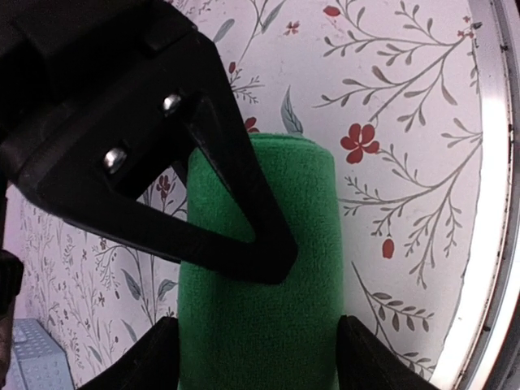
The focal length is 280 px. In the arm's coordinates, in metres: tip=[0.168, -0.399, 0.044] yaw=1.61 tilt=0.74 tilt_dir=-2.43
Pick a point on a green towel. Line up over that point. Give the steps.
Green towel: pixel (268, 325)
Where the gripper would land: (258, 331)
Error right in the image ≈ 0.008 m
Error up in the image ≈ 0.006 m
Image right, in the arm's axes = (cos(yaw), sin(yaw)) = (cos(1.61), sin(1.61)) = (-0.039, 0.999)
Image up, in the arm's axes = (-sin(yaw), cos(yaw)) = (-0.999, -0.039)
Move = error right × image right + error up × image up = 0.008 × (-0.039, 0.999) + 0.006 × (-0.999, -0.039) = (-0.006, 0.008) m
New position = tip + move = (0.168, -0.399) + (-0.006, 0.008) = (0.162, -0.391) m
Distance to move = √((-0.006)² + 0.008²) = 0.010 m
Already lined up (within 0.02 m)? 0.010 < 0.02, so yes
